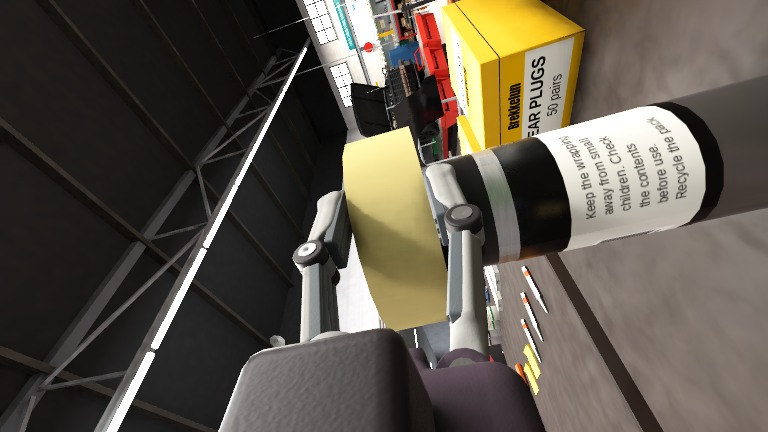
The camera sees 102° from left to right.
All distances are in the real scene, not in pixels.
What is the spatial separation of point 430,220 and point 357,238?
0.104 feet

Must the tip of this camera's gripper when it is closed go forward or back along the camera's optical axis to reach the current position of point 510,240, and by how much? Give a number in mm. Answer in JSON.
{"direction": "forward", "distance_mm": 21}

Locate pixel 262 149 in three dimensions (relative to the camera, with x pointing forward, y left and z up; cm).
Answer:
(1029.0, 400.5, 219.2)

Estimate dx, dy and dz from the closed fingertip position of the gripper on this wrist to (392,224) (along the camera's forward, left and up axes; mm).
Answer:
(1, -2, -5)

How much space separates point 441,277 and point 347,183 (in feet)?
0.19

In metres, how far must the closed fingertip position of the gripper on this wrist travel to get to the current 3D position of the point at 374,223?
0.008

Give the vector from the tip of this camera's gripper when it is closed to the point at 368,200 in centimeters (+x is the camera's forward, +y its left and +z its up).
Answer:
(0.5, 0.8, 0.5)

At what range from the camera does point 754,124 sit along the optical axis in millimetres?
130

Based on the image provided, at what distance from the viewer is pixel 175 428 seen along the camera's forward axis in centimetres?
517.1

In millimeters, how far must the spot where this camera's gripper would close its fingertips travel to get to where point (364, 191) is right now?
15

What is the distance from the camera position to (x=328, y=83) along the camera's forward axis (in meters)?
14.99

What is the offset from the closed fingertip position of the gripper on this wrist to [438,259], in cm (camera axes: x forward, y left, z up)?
(0.1, -2.1, -2.0)

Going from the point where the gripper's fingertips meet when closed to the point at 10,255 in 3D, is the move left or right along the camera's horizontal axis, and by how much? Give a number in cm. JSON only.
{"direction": "left", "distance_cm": 445.8}

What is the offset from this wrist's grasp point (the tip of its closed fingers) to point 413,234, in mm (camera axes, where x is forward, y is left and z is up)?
(0, -11, -9)

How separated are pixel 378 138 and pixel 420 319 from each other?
92mm

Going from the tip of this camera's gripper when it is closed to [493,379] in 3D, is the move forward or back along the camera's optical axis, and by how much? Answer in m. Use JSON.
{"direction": "back", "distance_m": 0.079}

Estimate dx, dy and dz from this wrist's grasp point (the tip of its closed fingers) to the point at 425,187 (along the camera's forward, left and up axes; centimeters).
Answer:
(0.2, -1.6, 1.0)

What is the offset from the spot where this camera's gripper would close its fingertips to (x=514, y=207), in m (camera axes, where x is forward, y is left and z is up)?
(0.016, -0.059, 0.002)

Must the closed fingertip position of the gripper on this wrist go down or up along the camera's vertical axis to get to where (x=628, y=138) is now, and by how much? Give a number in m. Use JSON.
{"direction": "up", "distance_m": 0.033}

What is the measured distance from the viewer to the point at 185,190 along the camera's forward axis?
6.43 meters
